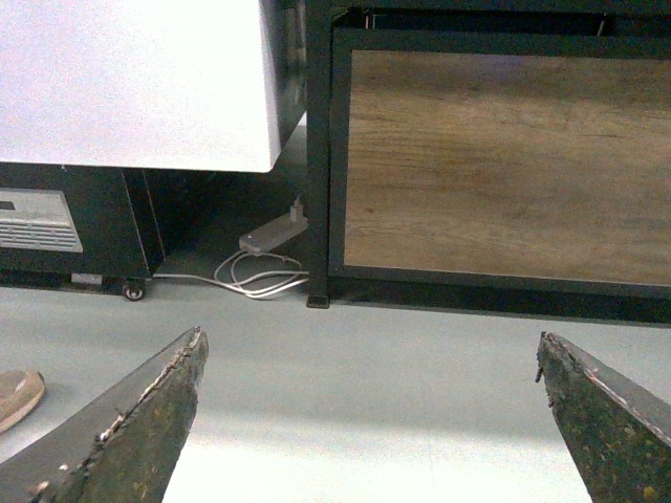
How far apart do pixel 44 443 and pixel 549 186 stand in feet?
2.587

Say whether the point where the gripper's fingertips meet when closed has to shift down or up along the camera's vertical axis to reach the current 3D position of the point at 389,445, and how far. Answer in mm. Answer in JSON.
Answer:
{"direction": "down", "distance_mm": 290}

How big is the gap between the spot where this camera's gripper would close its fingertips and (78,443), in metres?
0.062

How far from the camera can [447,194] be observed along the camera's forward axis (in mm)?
741

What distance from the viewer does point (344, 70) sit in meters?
0.650

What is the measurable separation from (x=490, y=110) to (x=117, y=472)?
0.716 m

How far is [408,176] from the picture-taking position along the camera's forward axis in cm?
73.2

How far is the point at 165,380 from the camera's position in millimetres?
78

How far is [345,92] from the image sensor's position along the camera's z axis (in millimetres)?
666

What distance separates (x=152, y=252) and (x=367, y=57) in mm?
641

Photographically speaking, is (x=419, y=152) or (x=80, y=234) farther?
(x=80, y=234)

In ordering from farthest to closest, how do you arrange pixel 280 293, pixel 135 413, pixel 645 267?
pixel 280 293 → pixel 645 267 → pixel 135 413

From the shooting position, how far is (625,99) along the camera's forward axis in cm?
64.6

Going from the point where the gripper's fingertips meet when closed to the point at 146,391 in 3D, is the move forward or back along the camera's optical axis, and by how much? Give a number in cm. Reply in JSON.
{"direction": "back", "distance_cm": 2.8}

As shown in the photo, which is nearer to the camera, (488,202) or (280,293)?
(488,202)

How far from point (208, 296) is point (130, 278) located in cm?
18.2

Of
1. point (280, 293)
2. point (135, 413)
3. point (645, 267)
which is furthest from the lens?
point (280, 293)

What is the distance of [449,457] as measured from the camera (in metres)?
0.665

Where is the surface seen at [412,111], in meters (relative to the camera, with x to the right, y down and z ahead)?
(0.125, -0.233, 0.673)

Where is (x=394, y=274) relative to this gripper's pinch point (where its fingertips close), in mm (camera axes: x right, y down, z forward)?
(111, 15, 738)

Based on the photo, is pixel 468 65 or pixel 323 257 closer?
pixel 468 65

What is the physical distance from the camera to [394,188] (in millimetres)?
745

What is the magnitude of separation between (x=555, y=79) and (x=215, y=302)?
0.788 metres

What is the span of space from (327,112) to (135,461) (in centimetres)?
68.6

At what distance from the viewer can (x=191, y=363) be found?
3.51 inches

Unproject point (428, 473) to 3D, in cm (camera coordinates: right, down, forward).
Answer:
(14.5, 33.7, 64.5)

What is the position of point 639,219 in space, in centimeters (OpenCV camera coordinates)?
(54.8, -6.6, 74.6)
